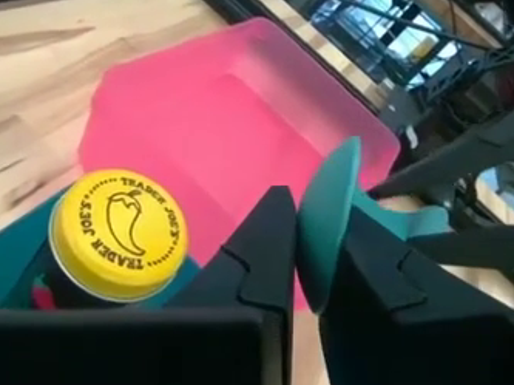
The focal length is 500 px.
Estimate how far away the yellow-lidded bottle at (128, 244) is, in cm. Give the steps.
Actual size ≈ 4.8 cm
Endpoints: (71, 187), (168, 284)
Size in pixels = √((168 − 71)² + (284 − 187)²) = 137 px
Distance = focal length × actual size ÷ size in pixels = 500 × 4.8 ÷ 137 = 17.5 cm
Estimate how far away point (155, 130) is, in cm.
39.4
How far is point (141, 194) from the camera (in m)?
0.191
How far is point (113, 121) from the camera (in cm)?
30.1
